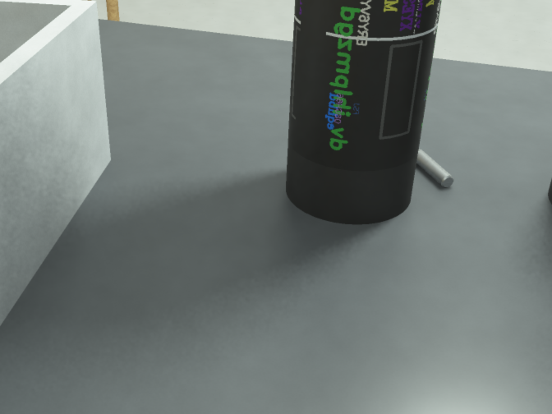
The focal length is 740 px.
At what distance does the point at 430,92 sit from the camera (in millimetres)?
685

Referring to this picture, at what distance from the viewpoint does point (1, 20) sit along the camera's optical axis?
491 millimetres

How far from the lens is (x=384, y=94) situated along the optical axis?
0.440 m

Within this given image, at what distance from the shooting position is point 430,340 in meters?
0.393

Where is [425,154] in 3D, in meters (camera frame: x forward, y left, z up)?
(0.554, -0.111, 0.039)

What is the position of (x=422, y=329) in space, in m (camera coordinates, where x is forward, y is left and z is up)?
(0.400, -0.079, -0.066)

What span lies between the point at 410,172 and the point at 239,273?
0.137 metres

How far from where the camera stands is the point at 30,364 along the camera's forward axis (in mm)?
365

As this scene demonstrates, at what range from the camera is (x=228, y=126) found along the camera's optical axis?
1.998ft

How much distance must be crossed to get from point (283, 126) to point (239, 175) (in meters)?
0.093

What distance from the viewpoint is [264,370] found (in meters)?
0.368

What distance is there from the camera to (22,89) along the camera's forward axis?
1.275 feet

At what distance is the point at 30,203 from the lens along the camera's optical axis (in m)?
0.413

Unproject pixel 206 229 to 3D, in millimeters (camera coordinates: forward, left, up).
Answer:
(475, 45, -15)

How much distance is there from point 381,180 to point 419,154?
9.5cm

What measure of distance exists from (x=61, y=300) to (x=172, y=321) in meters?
0.066
